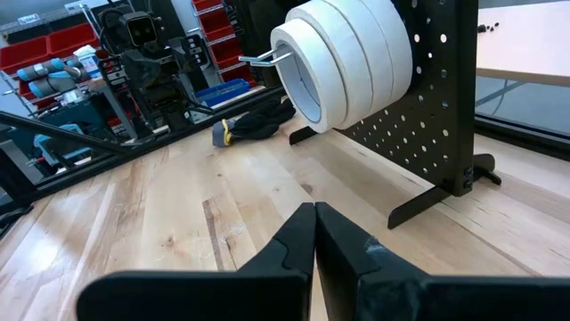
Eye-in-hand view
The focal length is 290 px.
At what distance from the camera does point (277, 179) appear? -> Around 41.8 cm.
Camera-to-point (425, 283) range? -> Around 3.7 cm.
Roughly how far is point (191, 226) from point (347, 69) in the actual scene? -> Around 28.7 cm.
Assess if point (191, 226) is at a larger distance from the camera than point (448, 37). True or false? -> True.
